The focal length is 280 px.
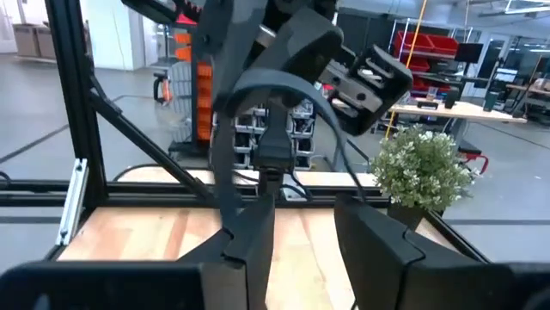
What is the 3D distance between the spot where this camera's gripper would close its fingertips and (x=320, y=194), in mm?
578

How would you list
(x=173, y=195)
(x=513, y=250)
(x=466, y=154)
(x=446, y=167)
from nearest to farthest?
(x=446, y=167) < (x=173, y=195) < (x=513, y=250) < (x=466, y=154)

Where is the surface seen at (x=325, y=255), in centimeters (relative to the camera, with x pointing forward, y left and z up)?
(50.2, -8.9, -17.8)

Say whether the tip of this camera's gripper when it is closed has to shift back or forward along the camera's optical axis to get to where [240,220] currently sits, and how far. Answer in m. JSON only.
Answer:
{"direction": "back", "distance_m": 0.030}

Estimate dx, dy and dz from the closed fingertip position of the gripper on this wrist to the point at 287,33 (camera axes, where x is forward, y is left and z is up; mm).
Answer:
(25, 5, 78)

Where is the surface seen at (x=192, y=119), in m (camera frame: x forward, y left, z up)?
(2.523, 0.758, 0.341)

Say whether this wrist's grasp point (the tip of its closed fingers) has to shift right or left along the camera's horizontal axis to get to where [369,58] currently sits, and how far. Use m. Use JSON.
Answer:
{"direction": "right", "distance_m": 0.047}

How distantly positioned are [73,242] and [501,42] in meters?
5.991

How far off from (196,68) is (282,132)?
2010 millimetres

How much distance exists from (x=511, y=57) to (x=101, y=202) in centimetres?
602.5

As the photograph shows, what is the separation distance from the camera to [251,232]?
0.071 meters

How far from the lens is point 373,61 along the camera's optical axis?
0.561 feet

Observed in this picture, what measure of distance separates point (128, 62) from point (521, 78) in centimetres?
681.0

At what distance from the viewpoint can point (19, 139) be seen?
2.632 m

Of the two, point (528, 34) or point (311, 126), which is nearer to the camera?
point (311, 126)

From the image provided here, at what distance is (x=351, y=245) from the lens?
8.7cm

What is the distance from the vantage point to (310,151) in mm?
2350

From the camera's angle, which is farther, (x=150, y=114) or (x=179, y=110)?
(x=150, y=114)

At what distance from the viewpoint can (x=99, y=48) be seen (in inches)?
192.88

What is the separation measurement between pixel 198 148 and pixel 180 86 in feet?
1.952

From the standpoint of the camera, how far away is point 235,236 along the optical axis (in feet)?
0.225

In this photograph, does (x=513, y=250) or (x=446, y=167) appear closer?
(x=446, y=167)

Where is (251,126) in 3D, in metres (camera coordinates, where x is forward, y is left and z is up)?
(2.156, 0.193, 0.237)

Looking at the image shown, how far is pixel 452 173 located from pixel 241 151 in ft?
6.043

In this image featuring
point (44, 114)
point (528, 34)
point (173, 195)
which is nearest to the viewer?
point (173, 195)

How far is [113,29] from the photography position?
4852 mm

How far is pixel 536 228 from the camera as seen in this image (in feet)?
7.228
